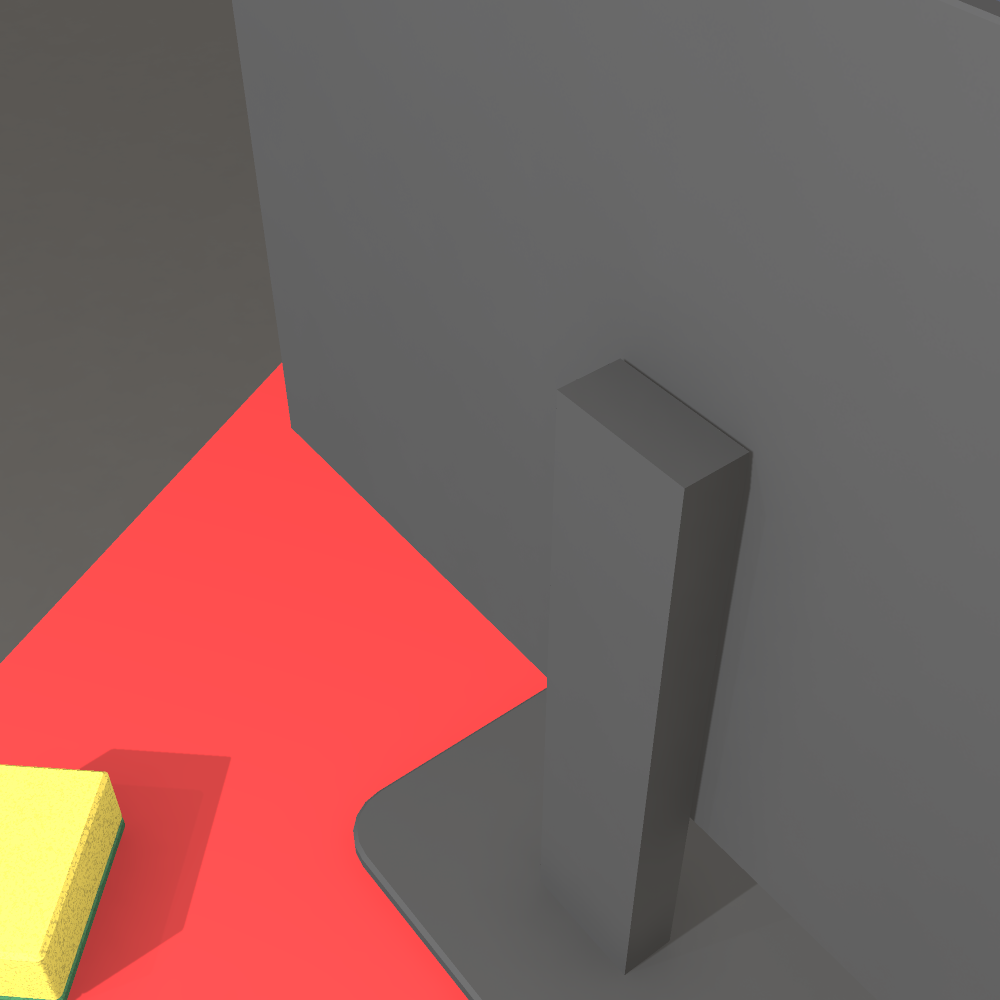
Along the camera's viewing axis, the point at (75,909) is 56.0 cm out.
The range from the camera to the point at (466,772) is 62.8 cm.
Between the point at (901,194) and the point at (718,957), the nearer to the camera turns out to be the point at (901,194).
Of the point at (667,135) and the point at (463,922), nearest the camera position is the point at (667,135).
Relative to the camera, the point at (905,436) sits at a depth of 33.2 cm.
